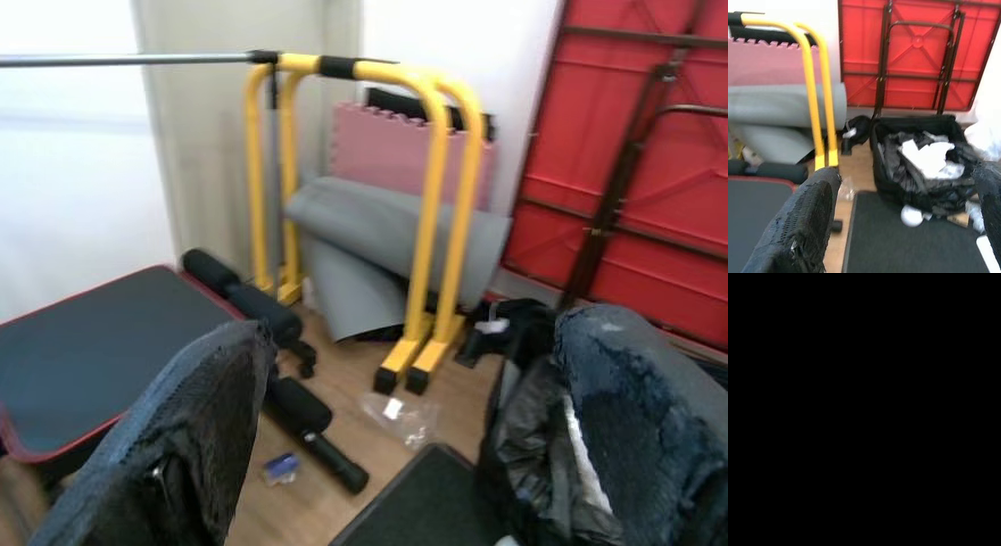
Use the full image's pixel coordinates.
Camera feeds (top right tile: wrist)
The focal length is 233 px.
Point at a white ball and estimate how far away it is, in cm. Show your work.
Position in the image: (912, 214)
Edges: (901, 212), (922, 221)
Size in pixels = √((922 - 901)² + (221 - 212)²) = 23 px
True size ≈ 10.2 cm
Depth = focal length · true size / size in pixels = 233 · 10.2 / 23 = 103.3 cm
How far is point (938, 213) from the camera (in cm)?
107.6
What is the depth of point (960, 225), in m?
1.077
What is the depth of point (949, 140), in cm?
127.2
